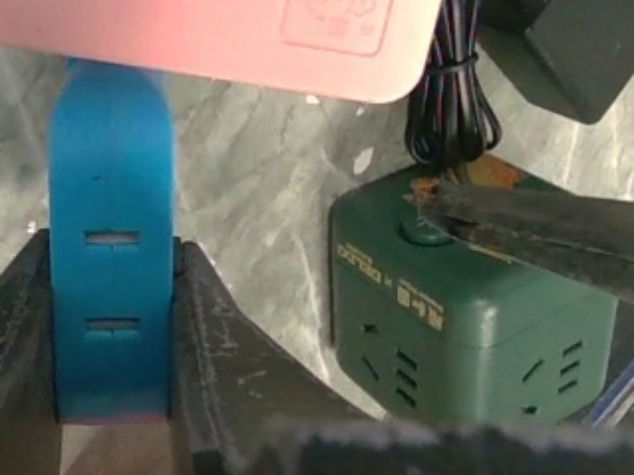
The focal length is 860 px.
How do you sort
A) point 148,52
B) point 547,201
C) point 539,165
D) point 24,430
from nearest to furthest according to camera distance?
point 24,430 < point 148,52 < point 547,201 < point 539,165

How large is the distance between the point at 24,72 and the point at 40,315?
0.086 meters

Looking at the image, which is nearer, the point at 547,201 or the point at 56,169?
the point at 56,169

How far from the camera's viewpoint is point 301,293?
0.252 meters

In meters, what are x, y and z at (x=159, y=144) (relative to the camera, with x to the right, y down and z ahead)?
(-0.019, -0.011, 0.104)

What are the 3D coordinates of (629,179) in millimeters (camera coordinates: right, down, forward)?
(109, -22, 330)

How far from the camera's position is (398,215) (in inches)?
9.14

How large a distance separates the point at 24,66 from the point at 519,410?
149mm

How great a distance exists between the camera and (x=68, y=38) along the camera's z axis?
0.096 metres

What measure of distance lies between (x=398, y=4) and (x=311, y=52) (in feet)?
0.039

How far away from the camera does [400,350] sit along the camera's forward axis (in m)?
0.234

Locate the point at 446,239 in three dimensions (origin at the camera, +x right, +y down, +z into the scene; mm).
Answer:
(30, 0, 220)

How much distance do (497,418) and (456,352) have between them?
25 millimetres

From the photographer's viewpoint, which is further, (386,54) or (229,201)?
(229,201)

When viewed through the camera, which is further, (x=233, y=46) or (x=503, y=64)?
(x=503, y=64)

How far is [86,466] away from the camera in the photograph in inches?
1.66

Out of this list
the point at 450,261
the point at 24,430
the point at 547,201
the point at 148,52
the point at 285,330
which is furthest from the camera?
the point at 285,330

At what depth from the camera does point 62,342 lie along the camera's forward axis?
9.3 cm

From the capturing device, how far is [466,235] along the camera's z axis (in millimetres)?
124

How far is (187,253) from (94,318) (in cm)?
2.6

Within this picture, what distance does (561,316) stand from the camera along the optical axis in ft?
0.741

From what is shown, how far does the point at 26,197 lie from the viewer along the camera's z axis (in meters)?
0.184

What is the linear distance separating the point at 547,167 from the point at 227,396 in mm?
234
